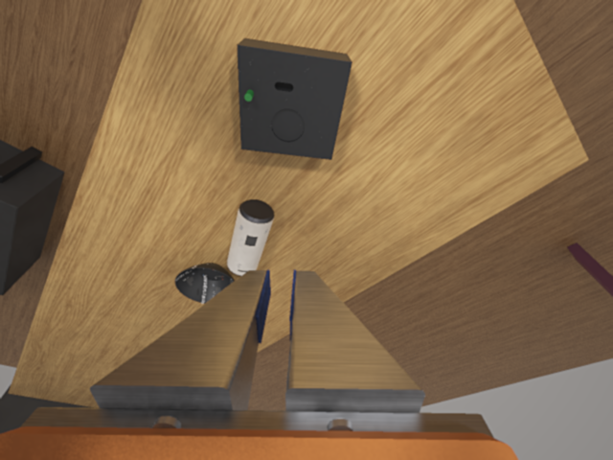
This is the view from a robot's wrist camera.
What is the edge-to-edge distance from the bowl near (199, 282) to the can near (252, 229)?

0.7 inches

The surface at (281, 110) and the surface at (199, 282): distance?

15.3 inches

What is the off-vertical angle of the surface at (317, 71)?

90 deg

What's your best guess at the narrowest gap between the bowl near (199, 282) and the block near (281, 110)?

9.4 inches

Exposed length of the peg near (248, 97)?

0.5 inches

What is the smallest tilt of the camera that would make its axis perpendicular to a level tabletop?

42 deg

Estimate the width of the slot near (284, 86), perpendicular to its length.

0.3 inches

